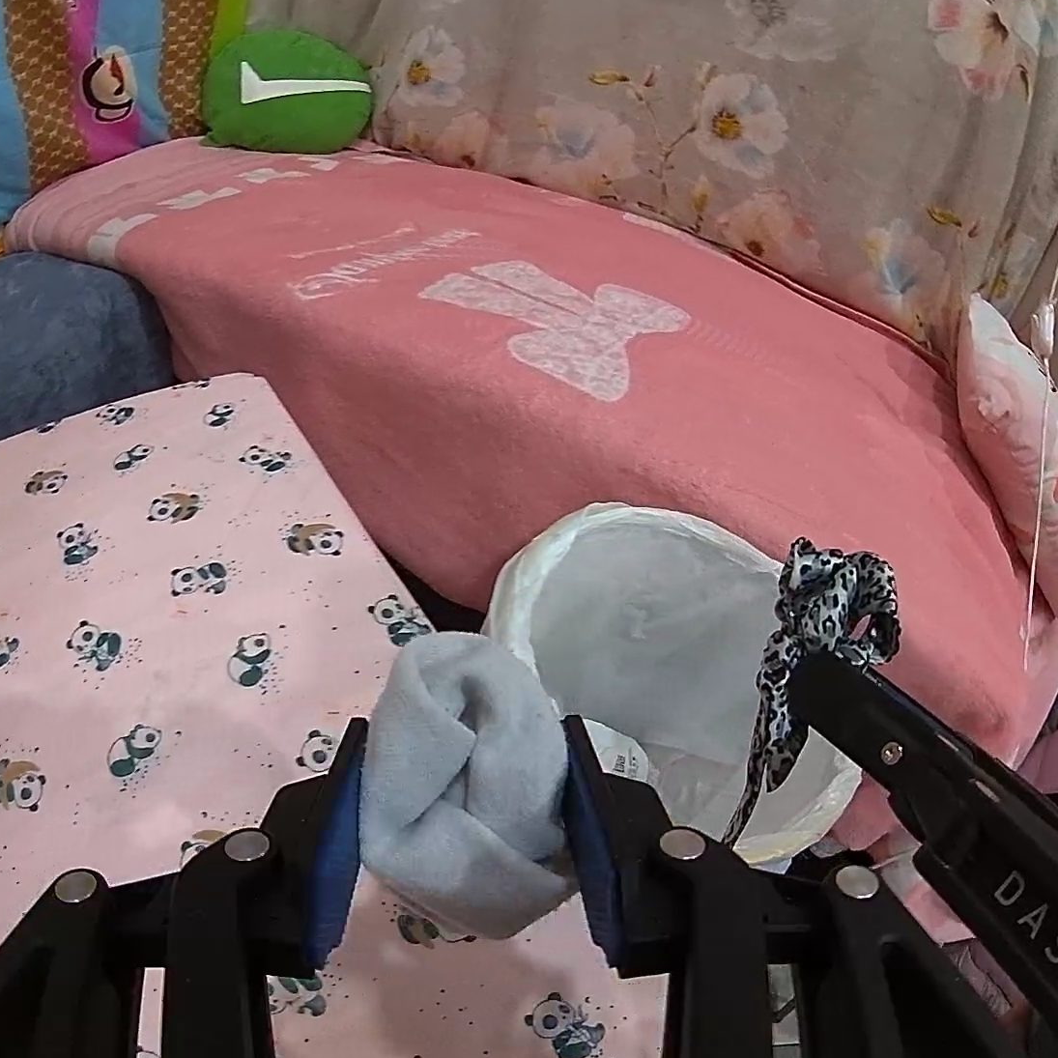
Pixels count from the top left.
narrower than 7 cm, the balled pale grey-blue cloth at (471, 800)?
yes

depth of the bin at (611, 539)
approximately 40.0 cm

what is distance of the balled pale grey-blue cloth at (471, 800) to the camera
approximately 9.6 cm

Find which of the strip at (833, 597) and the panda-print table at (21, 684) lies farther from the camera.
the panda-print table

